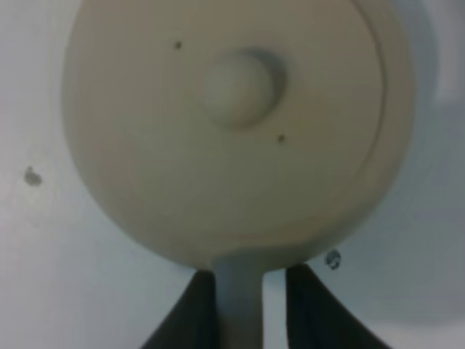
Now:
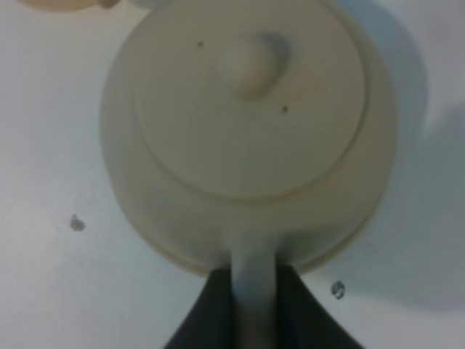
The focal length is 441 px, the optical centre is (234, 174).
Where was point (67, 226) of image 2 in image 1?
[22, 179]
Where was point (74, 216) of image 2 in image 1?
[29, 168]
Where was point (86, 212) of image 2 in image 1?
[44, 164]
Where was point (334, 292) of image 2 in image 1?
[329, 262]
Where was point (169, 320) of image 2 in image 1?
[141, 289]
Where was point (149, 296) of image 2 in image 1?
[118, 262]
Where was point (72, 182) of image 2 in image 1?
[26, 128]
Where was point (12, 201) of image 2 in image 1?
out of view
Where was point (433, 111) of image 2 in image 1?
[453, 57]
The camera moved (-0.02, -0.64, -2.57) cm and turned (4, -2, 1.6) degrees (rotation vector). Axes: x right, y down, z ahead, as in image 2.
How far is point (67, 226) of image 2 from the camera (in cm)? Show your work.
Same point in image 1: (22, 179)
Lens distortion: small
With the camera's turn undone = (22, 179) rotated by (-4, 2, -1.6) degrees = (41, 215)
Parallax in x = 41 - 67 = -26 px
Pixels from centre = 41 - 234 = -193 px
Depth = (focal length · move right - pixels from centre · move ahead) / parallax = (441 · (-0.02) - (-193) · (-2.57)) / (-26) = (-8.82 - 496.01) / (-26) = -504.83 / (-26) = 19.4 cm
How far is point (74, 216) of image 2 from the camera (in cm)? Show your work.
Same point in image 1: (29, 168)
Lens distortion: small
With the camera's turn undone = (29, 168) rotated by (-4, 2, -1.6) degrees = (47, 204)
Parallax in x = 47 - 74 = -27 px
Pixels from centre = 47 - 234 = -187 px
Depth = (focal length · move right - pixels from centre · move ahead) / parallax = (441 · (-0.02) - (-187) · (-2.57)) / (-27) = (-8.82 - 480.59) / (-27) = -489.41 / (-27) = 18.1 cm
